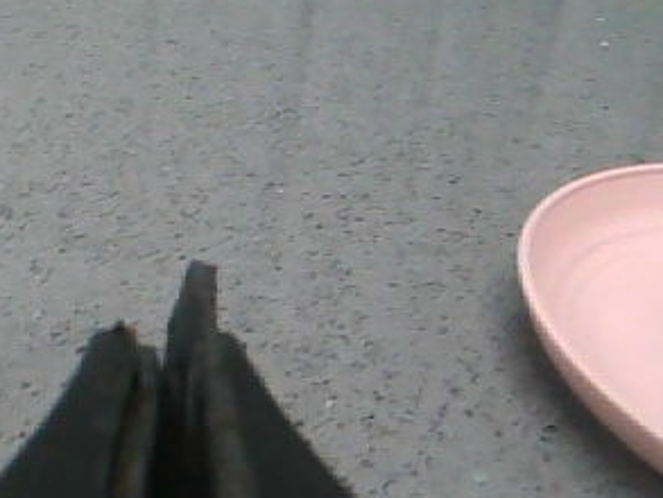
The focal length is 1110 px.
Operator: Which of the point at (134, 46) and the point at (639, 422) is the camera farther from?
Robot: The point at (134, 46)
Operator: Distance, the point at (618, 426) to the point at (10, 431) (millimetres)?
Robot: Around 160 mm
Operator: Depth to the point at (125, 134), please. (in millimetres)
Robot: Around 452 mm
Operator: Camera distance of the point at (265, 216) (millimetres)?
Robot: Around 412 mm
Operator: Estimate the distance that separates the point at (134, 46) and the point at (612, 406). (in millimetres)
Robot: Around 313 mm
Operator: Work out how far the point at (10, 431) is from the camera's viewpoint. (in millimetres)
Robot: Around 295 mm
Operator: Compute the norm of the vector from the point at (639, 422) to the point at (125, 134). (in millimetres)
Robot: Around 239 mm
